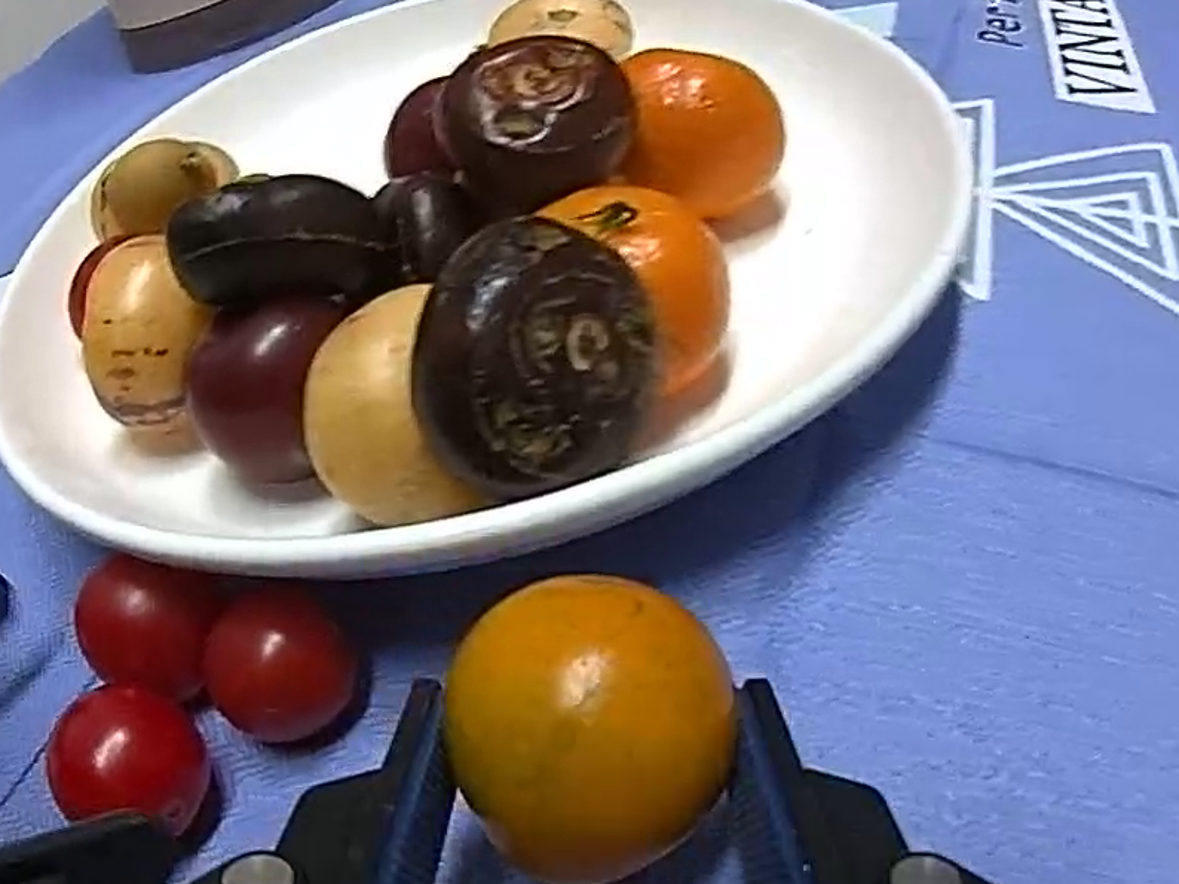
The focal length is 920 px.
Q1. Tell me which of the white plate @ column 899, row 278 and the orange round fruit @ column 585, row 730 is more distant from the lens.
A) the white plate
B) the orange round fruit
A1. A) the white plate

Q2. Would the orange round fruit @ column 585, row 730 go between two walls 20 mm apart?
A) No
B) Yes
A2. A) No

